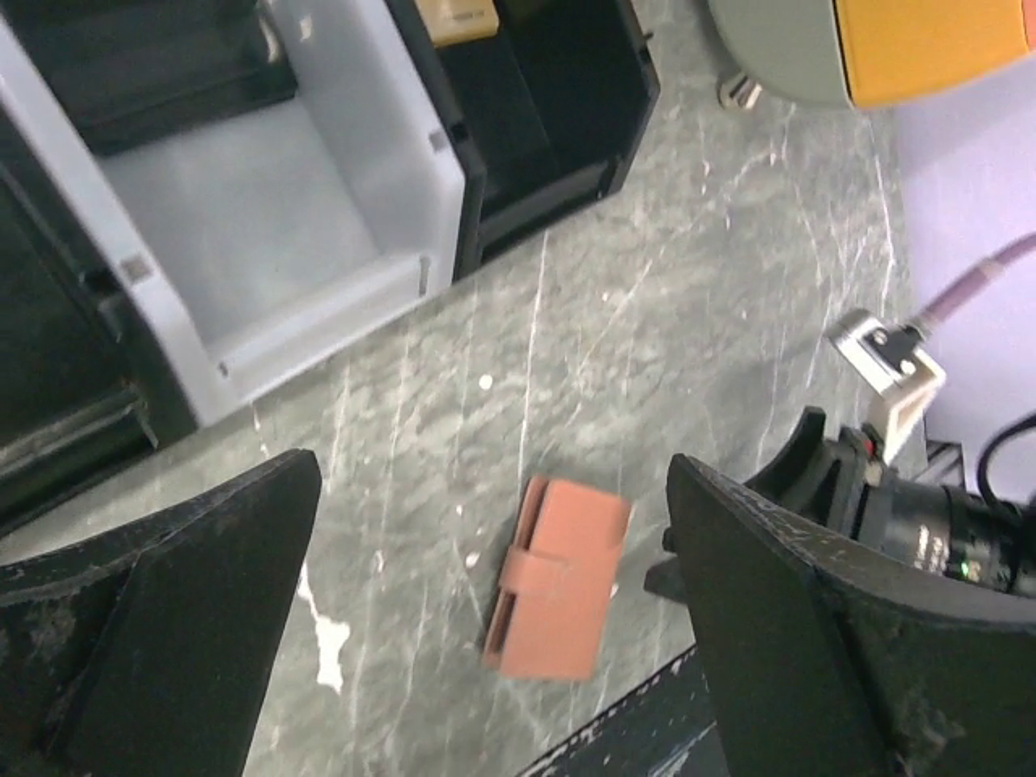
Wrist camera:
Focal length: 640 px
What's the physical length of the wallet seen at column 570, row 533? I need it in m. Measured end to end, the wallet seen at column 570, row 533 is approximately 0.104 m.
